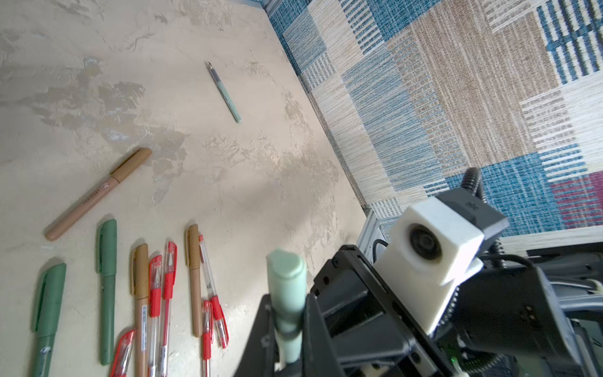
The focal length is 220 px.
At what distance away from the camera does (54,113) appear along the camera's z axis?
0.239m

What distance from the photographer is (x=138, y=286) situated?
0.830ft

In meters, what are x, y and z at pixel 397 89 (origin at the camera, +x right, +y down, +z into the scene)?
(0.270, -0.262, 0.632)

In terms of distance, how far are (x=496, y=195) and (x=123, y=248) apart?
829mm

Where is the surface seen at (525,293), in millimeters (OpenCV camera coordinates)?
(156, 68, 166)

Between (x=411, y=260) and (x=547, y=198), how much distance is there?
2.321 feet

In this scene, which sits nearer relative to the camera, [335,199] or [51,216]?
[51,216]

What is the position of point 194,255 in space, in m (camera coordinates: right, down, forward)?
(-0.152, 0.087, 0.307)

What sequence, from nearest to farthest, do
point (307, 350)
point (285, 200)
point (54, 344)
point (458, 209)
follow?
point (307, 350) → point (458, 209) → point (54, 344) → point (285, 200)

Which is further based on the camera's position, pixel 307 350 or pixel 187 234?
pixel 187 234

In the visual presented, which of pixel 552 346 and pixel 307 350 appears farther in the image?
pixel 552 346

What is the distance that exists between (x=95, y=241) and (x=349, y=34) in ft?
2.351

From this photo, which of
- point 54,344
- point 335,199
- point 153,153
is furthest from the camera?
point 335,199

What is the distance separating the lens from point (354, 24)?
2.020ft

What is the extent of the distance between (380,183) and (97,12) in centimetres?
77.3

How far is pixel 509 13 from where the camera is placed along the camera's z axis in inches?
18.80

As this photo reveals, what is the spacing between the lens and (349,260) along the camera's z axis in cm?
17.7

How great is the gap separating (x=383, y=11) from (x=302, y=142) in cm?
38.0

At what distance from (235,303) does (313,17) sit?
73.7 centimetres

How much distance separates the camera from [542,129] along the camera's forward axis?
0.531 meters

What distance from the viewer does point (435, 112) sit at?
61.2 centimetres

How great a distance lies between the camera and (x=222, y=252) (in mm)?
351

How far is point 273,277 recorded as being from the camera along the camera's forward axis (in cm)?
7.4
